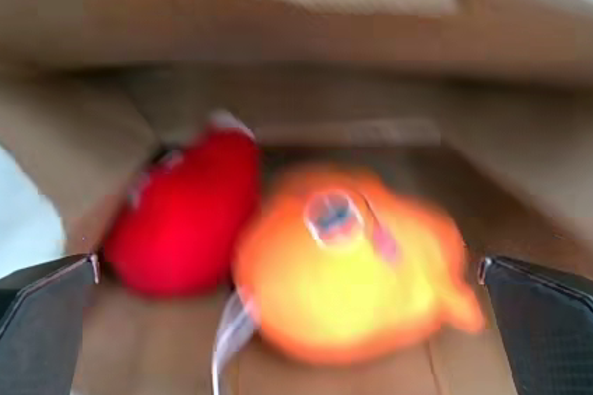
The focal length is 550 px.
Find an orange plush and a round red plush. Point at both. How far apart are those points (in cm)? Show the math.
Orange plush: pixel (350, 266), depth ~ 19.3 cm
Round red plush: pixel (172, 237), depth ~ 21.3 cm
Difference across the image ~ 6.6 cm
Depth difference = 21.3 - 19.3 = 2.0 cm
Distance = sqrt(difference across the image**2 + depth difference**2) = sqrt(6.6**2 + 2.0**2) = 6.9 cm
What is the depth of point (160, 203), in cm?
21.8
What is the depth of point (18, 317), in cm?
6.9
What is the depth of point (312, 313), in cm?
19.2
